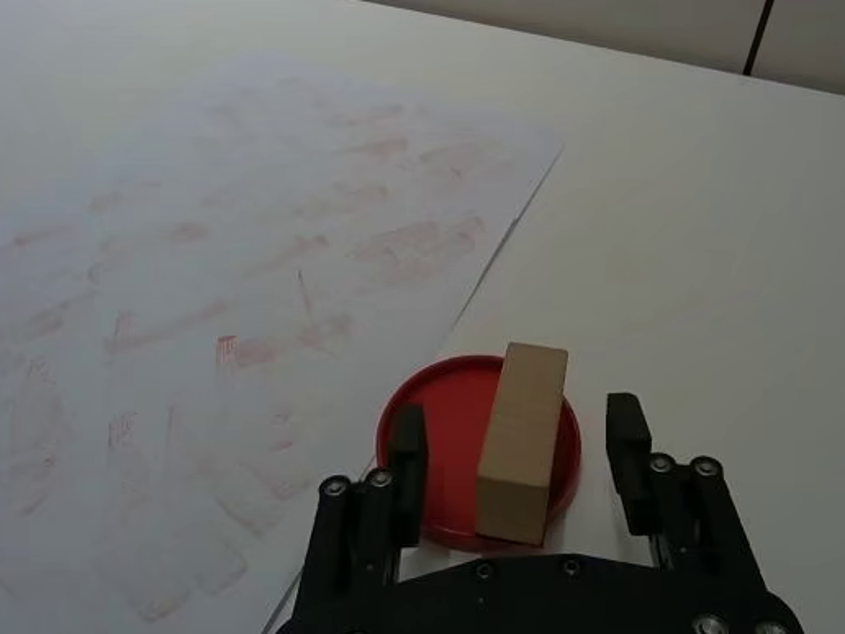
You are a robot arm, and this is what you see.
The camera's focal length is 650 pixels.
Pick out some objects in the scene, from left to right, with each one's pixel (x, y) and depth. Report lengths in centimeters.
- red round lid: [456, 395], 22.4 cm
- wooden block: [515, 466], 14.5 cm

